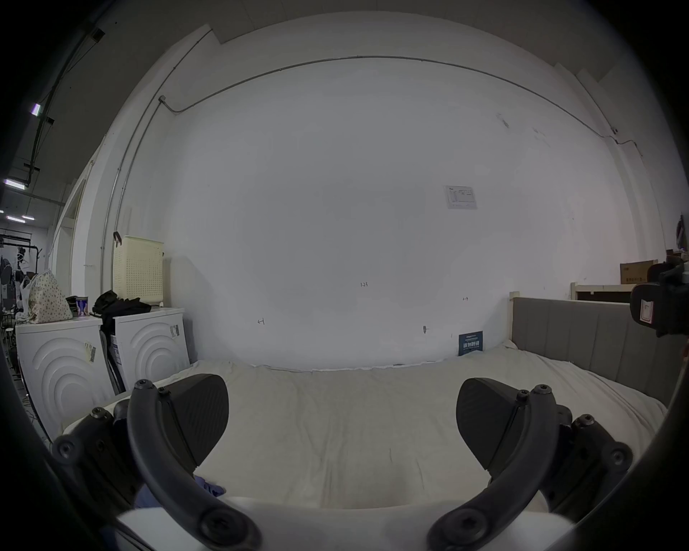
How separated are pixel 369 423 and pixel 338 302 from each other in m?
0.691

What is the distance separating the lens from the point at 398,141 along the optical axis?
1.148 meters

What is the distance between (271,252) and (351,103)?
1260mm

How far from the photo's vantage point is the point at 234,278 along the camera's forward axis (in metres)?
1.204

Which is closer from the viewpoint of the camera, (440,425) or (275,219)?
(440,425)

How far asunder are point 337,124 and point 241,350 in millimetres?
1682

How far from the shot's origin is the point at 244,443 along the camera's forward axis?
0.411 meters

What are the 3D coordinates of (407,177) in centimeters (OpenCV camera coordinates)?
(38.6, -61.7, 113.7)

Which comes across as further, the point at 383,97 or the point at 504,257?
the point at 383,97

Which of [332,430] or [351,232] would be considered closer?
[332,430]

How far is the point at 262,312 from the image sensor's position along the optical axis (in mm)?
1175

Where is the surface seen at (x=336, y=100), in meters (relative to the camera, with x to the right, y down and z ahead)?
(-0.062, -1.361, 1.194)

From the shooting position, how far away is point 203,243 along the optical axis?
1.241 meters

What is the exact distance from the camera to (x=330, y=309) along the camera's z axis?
1139 millimetres

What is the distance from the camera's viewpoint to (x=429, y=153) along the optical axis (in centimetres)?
113.1

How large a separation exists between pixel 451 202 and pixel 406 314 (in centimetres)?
74.5

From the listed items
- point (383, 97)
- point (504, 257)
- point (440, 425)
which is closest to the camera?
point (440, 425)

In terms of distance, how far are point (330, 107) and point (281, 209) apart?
908 mm

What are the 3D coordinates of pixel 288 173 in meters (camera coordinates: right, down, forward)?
(-0.369, -0.678, 1.194)

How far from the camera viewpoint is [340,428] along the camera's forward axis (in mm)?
518

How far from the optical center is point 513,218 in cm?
106.5

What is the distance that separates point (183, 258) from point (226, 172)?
0.735 metres

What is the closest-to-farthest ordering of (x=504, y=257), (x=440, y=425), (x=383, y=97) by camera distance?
(x=440, y=425)
(x=504, y=257)
(x=383, y=97)
